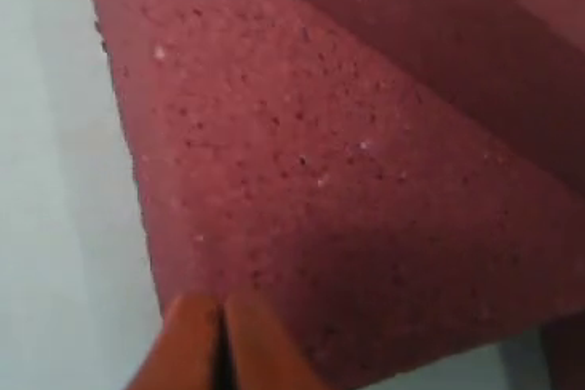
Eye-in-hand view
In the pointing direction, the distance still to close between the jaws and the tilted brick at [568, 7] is 5 cm.
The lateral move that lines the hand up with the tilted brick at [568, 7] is 6 cm to the right.
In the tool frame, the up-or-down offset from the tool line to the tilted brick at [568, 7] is 4 cm up.
